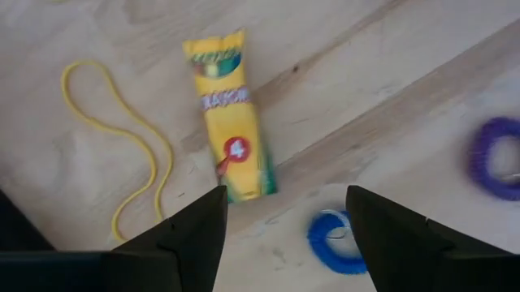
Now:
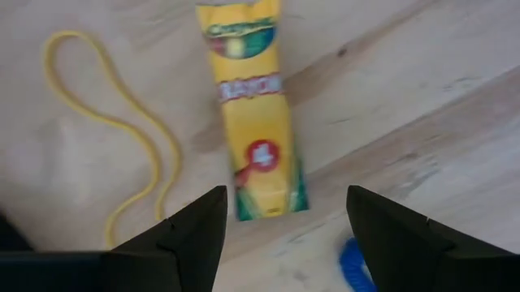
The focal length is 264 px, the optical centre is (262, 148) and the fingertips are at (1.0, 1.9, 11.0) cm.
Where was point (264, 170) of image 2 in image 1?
[239, 161]
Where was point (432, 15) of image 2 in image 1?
[362, 37]
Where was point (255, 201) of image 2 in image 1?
[234, 186]
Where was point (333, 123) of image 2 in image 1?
[293, 123]
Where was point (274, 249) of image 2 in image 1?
[254, 229]
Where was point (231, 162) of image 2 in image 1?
[214, 157]
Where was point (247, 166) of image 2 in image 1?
[225, 159]
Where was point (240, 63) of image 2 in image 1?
[216, 80]
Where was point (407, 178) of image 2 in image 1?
[355, 164]
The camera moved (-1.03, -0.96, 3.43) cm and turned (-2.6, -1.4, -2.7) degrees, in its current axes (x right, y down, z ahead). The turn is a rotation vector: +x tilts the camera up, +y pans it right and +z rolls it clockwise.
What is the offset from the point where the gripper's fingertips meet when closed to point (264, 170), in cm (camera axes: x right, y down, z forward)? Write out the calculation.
In image 1: (239, 161)
Lens distortion: small
With the camera's turn undone = (239, 161) rotated by (2.6, 1.4, 2.7) degrees = (245, 148)
Disparity in y = 148 − 170 = -22 px
Pixels from centre = 148 − 148 = 0 px
Depth = (focal length × move down − pixels from centre × move ahead) / disparity = (264 × (-0.96) − 0 × 3.43) / (-22) = (-253.44 − 0) / (-22) = -253.44 / (-22) = 11.5 cm
Right of the camera = (x − centre x) × depth / focal length = (264 − 262) × 11.5 / 264 = 0.1 cm
Down from the camera = (y − centre y) × depth / focal length = (170 − 148) × 11.5 / 264 = 1.0 cm
From the fingertips = (right, down, depth) − fingertips = (0.1, 1.0, 11.5) − (1.0, 1.9, 11.0) = (-0.9, -0.9, 0.5) cm
Would closing now pinch that exact spot? maybe
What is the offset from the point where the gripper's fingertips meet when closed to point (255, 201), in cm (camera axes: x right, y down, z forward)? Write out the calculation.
In image 1: (234, 186)
Lens distortion: small
With the camera's turn undone = (234, 186) rotated by (2.6, 1.4, 2.7) degrees = (239, 173)
Disparity in y = 173 − 201 = -28 px
Pixels from centre = 173 − 148 = 25 px
Depth = (focal length × move down − pixels from centre × move ahead) / disparity = (264 × (-0.96) − 25 × 3.43) / (-28) = (-253.44 − 85.75) / (-28) = -339.19 / (-28) = 12.1 cm
Right of the camera = (x − centre x) × depth / focal length = (255 − 262) × 12.1 / 264 = -0.3 cm
Down from the camera = (y − centre y) × depth / focal length = (201 − 148) × 12.1 / 264 = 2.4 cm
From the fingertips = (right, down, depth) − fingertips = (-0.3, 2.4, 12.1) − (1.0, 1.9, 11.0) = (-1.3, 0.5, 1.1) cm
Would closing now pinch that exact spot? maybe
